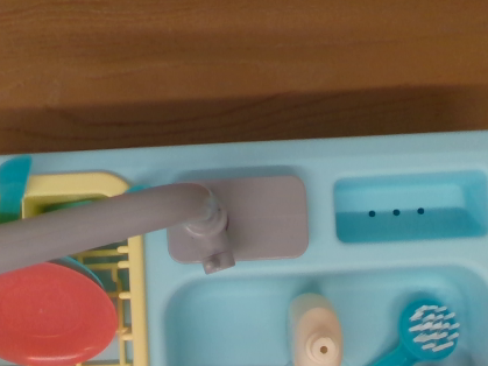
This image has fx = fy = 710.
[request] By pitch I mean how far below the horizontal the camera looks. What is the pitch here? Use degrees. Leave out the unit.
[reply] 82
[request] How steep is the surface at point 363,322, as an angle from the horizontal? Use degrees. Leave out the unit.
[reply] 1
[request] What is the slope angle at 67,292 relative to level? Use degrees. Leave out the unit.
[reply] 48
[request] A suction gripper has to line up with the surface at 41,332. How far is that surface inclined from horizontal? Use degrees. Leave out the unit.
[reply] 27
